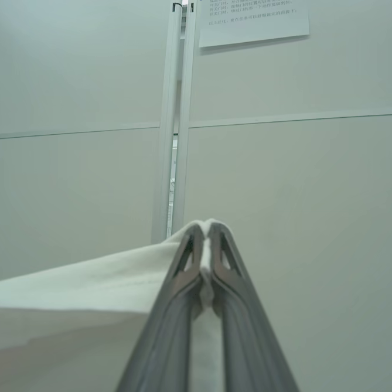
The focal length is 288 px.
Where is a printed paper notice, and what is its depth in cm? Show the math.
Location: (253, 20)
Edge pixels: (199, 24), (309, 24)
Apparent span = 309 - 199 = 110 px
True span ≈ 24.6 cm
Distance from the camera = focal length × true span / apparent span = 288 × 24.6 / 110 = 64.4 cm
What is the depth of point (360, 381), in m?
0.47
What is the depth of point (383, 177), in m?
0.53
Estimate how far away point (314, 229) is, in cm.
53.2
